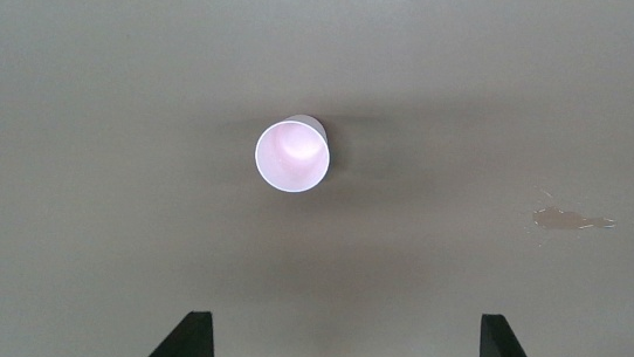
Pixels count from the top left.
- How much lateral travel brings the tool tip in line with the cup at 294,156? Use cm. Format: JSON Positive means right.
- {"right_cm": -9.1}
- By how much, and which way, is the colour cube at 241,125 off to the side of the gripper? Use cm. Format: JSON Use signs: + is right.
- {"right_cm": null}
